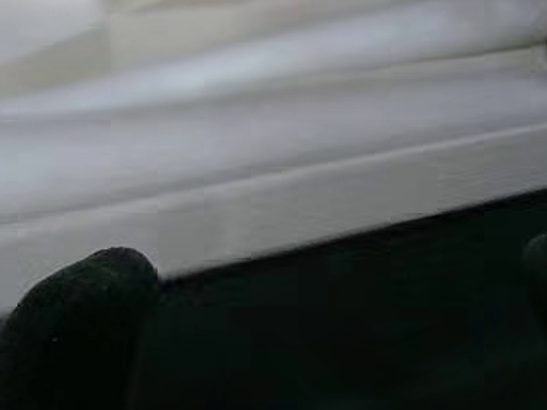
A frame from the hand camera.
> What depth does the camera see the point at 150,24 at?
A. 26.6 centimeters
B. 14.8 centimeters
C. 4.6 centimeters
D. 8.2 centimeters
A
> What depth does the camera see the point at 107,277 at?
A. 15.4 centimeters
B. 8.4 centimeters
B
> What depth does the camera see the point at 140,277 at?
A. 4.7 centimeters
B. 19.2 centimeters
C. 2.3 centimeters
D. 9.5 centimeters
D
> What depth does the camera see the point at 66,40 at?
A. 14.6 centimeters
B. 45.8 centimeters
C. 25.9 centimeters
C
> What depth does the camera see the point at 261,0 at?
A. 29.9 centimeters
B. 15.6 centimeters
A
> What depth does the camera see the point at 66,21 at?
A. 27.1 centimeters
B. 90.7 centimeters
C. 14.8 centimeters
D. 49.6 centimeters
A
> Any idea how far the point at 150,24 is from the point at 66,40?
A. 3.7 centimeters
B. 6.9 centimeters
A
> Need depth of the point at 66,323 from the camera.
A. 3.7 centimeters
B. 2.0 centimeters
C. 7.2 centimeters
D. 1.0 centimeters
C
